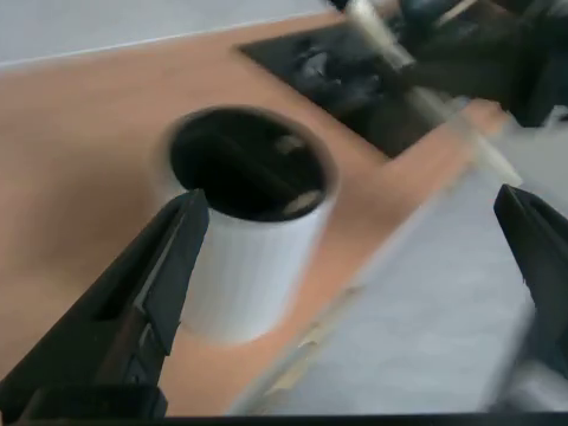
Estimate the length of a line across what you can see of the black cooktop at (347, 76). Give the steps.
Physical span ≈ 39.9 cm
Edges: (288, 34), (426, 132)
Apparent span = √((426 - 288)² + (132 - 34)²) = 169 px
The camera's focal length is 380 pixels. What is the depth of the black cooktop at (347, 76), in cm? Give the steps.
Depth = focal length × physical span / apparent span = 380 × 39.9 / 169 = 89.7 cm
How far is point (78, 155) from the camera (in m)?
0.48
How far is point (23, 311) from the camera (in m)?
0.35
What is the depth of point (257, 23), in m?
0.89
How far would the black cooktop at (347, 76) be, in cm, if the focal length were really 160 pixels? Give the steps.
Depth = focal length × physical span / apparent span = 160 × 39.9 / 169 = 37.8 cm
